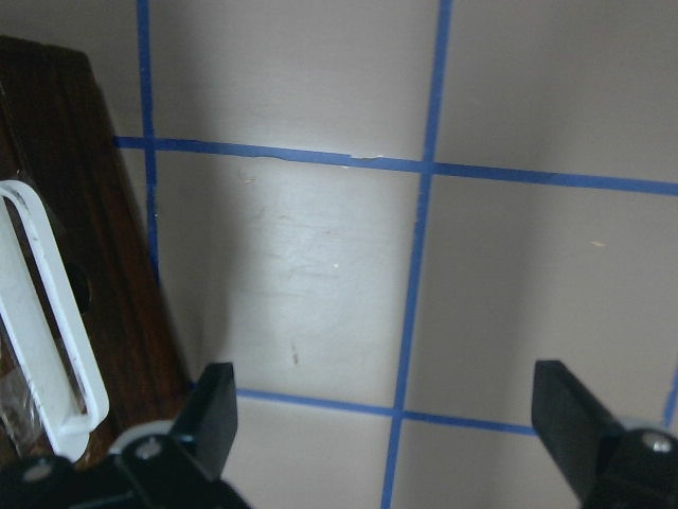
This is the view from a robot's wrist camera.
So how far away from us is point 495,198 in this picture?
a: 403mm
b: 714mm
a
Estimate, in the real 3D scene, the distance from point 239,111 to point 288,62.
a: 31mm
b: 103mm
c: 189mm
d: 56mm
d
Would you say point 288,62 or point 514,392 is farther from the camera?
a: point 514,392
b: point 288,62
a
